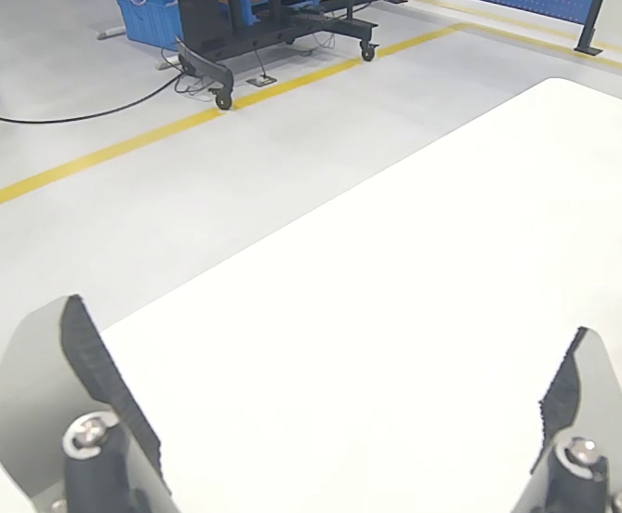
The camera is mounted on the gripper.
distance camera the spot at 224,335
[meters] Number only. 0.339
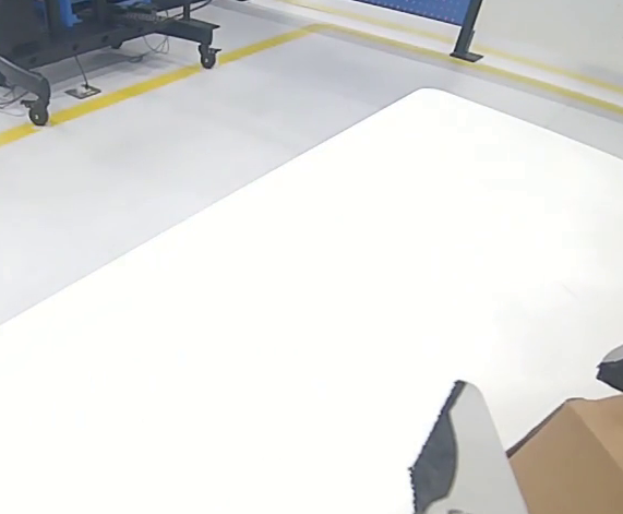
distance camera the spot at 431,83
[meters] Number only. 2.870
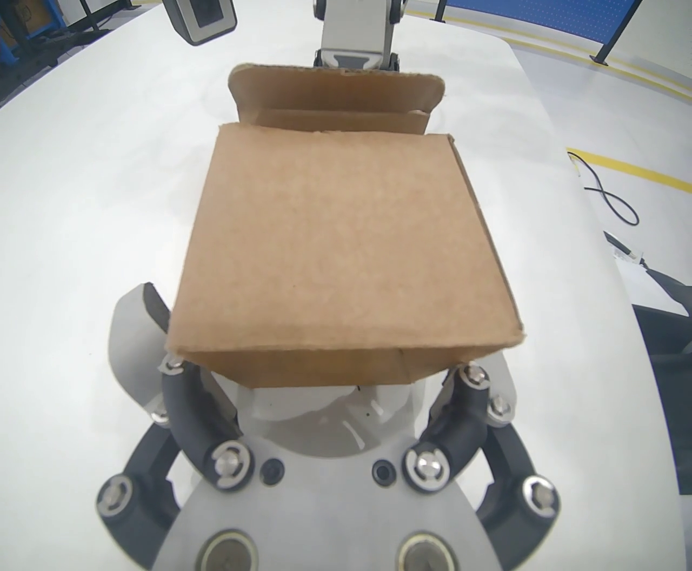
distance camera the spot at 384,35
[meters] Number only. 0.131
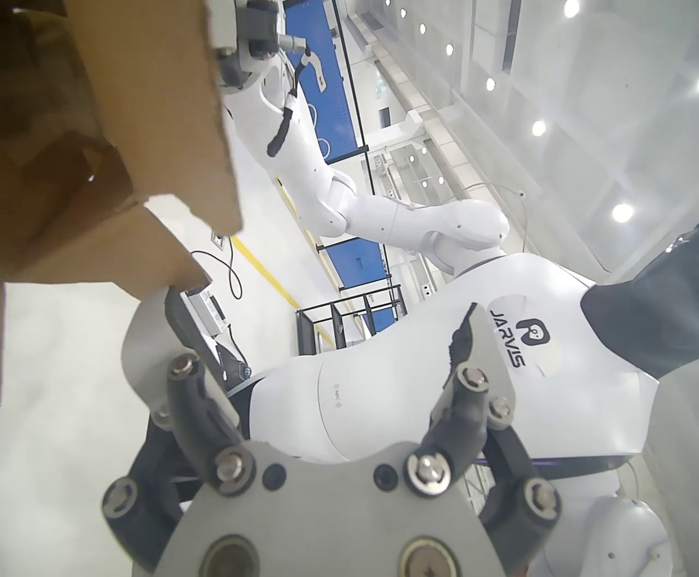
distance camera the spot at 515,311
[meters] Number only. 0.310
